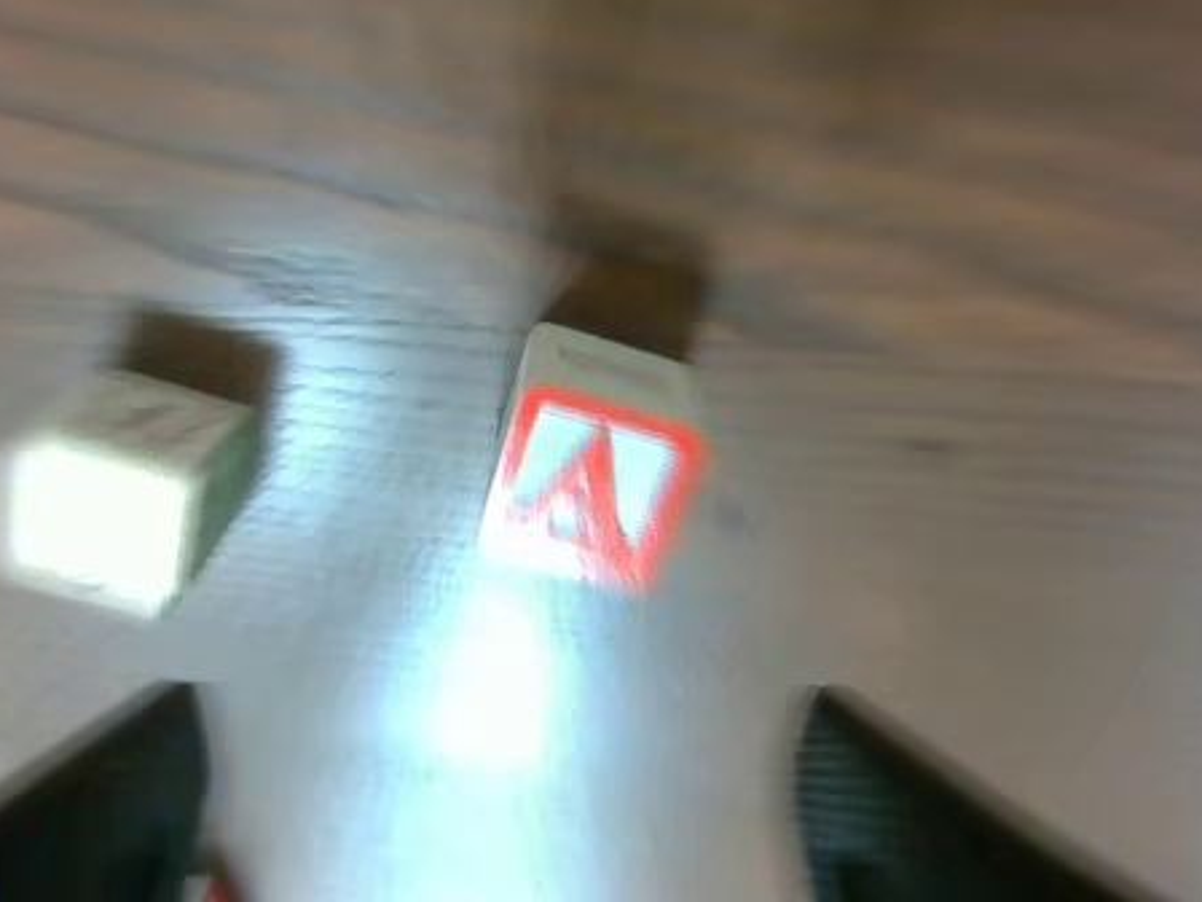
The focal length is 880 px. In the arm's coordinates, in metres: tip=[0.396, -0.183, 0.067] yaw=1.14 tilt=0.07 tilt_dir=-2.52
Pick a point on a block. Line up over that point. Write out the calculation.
Block: pixel (602, 457)
Going straight down, the gripper lands at: (506, 512)
Gap right in the picture ≈ 0.015 m
Gap up in the picture ≈ 0.010 m
Picture right, in the arm's axes = (cos(yaw), sin(yaw)) = (cos(1.14), sin(1.14)) = (0.418, 0.909)
Picture up, in the arm's axes = (-sin(yaw), cos(yaw)) = (-0.909, 0.418)
Move = gap right * picture right + gap up * picture up = 0.015 * (0.418, 0.909) + 0.010 * (-0.909, 0.418) = (-0.003, 0.018) m
New position = tip + move = (0.396, -0.183) + (-0.003, 0.018) = (0.393, -0.165) m
Length of the move = sqrt((-0.003)^2 + 0.018^2) = 0.018 m
Lined up before the move (within 0.02 m)? 0.018 < 0.02, so yes
